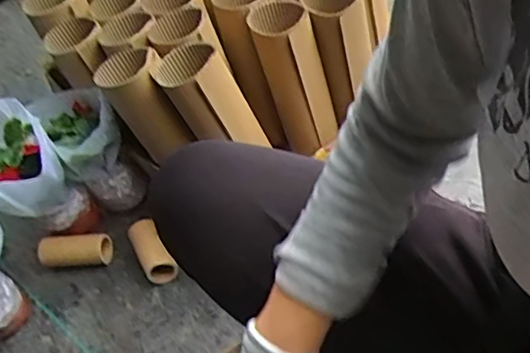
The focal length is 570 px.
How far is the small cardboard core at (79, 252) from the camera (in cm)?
96.5
